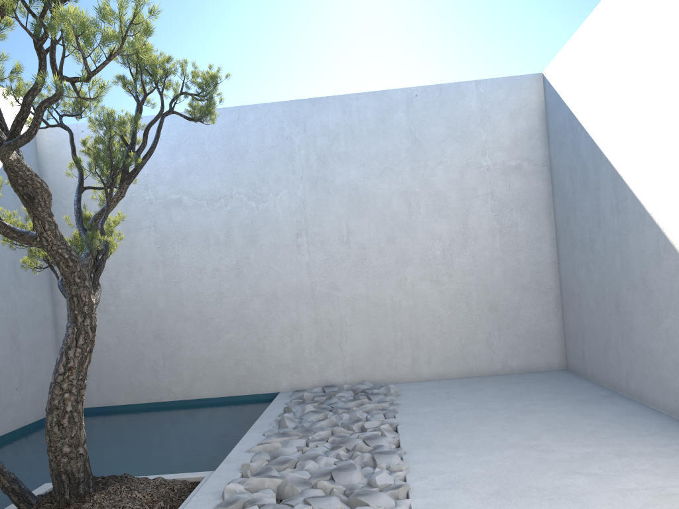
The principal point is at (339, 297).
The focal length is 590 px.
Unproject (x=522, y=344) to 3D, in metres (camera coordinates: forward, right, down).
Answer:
(5.48, 1.71, 0.44)

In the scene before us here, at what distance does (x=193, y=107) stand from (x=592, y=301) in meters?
3.34

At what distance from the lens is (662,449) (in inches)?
117

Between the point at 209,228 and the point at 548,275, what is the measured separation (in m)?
3.22

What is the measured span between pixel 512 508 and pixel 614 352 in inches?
93.6

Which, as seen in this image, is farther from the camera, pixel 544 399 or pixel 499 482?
pixel 544 399

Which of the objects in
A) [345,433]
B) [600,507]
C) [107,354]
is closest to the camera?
[600,507]

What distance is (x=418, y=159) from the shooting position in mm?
5487

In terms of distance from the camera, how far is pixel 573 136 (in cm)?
477

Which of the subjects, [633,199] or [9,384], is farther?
[9,384]

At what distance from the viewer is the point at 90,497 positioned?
2686 millimetres

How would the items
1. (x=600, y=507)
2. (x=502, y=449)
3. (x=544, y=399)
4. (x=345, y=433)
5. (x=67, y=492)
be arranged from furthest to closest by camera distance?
(x=544, y=399)
(x=345, y=433)
(x=502, y=449)
(x=67, y=492)
(x=600, y=507)

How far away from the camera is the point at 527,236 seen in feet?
17.9

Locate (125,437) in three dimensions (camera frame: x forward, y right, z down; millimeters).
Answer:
(4540, -1655, 1085)

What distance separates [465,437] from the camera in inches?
139

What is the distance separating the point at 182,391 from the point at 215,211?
1.77 m

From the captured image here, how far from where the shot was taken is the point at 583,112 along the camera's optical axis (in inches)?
178

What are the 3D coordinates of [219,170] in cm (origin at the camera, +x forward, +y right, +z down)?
(559, -115, -121)

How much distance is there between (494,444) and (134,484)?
1932 millimetres

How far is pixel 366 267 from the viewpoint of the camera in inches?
218

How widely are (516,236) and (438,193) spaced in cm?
83

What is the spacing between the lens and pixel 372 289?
5541 mm

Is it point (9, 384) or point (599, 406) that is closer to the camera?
point (599, 406)
